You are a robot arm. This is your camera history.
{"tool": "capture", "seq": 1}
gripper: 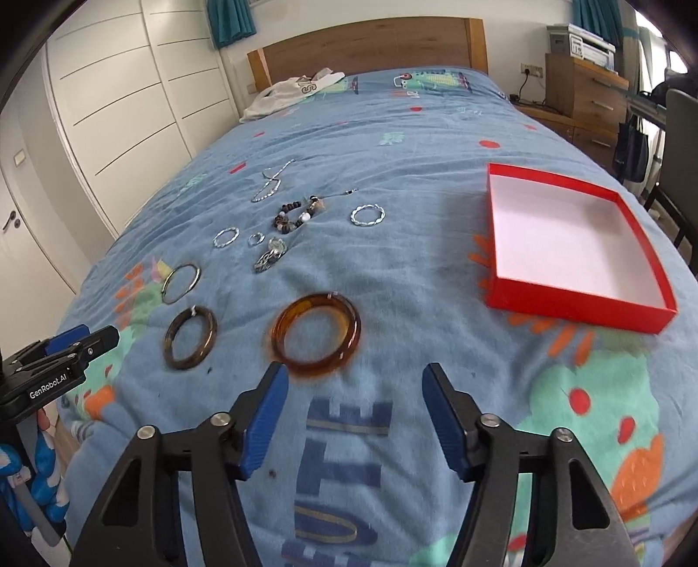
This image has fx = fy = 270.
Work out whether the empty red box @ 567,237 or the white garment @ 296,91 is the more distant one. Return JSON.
{"answer": "white garment"}
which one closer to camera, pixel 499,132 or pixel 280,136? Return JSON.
{"answer": "pixel 499,132"}
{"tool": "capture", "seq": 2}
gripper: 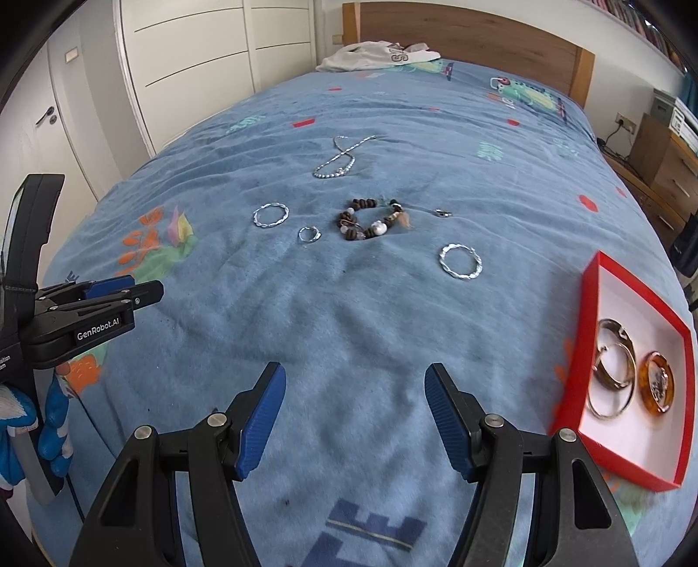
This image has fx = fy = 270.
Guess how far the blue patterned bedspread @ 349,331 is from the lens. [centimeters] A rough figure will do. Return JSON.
{"answer_cm": 20}
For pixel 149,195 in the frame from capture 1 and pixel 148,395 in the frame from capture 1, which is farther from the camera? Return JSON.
{"answer": "pixel 149,195 in the frame from capture 1"}
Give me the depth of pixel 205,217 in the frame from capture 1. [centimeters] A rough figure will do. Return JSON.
{"answer_cm": 39}
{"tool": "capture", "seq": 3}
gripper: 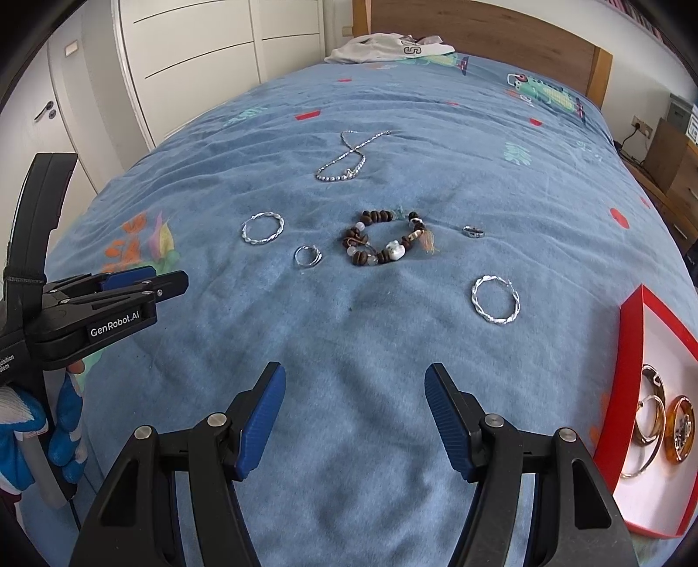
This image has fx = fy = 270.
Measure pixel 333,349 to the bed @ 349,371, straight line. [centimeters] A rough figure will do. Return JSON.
{"answer_cm": 2}
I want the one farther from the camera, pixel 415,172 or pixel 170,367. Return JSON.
{"answer": "pixel 415,172"}
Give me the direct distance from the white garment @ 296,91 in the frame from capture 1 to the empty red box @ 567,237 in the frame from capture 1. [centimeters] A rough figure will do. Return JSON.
{"answer_cm": 146}
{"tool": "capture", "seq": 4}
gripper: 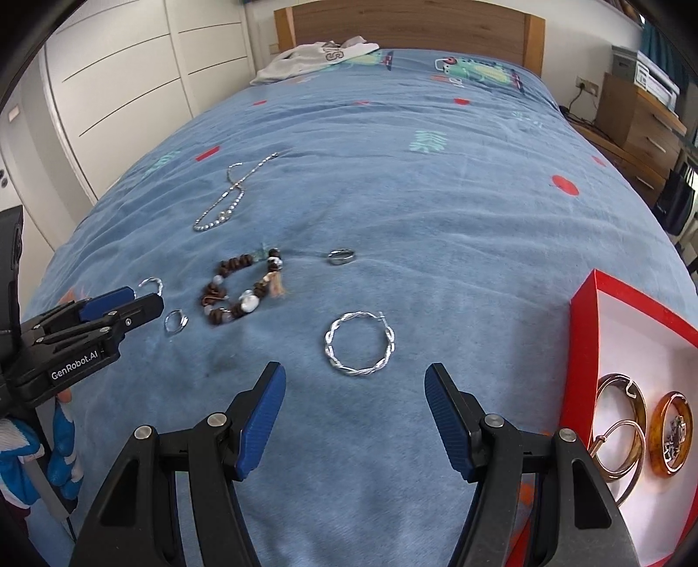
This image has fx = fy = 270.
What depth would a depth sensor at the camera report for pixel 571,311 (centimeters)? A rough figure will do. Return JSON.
{"answer_cm": 15}
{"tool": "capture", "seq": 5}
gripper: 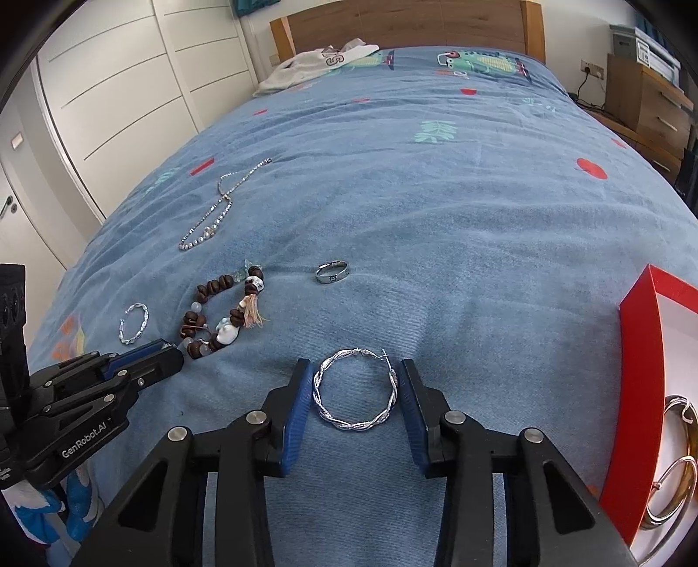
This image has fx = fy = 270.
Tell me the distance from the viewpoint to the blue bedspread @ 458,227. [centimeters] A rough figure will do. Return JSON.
{"answer_cm": 16}
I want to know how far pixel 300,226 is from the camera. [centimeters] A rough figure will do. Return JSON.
{"answer_cm": 18}
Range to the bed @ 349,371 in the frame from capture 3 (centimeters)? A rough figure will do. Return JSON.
{"answer_cm": 16}
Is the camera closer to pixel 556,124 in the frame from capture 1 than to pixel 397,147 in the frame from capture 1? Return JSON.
{"answer": false}
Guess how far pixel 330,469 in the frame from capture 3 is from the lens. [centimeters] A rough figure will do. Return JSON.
{"answer_cm": 13}
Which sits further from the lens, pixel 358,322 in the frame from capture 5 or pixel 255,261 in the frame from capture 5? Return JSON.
{"answer": "pixel 255,261 in the frame from capture 5"}
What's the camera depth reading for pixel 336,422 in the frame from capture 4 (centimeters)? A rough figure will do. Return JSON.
{"answer_cm": 13}
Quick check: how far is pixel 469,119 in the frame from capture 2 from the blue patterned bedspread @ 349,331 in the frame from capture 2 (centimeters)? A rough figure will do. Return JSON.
{"answer_cm": 58}
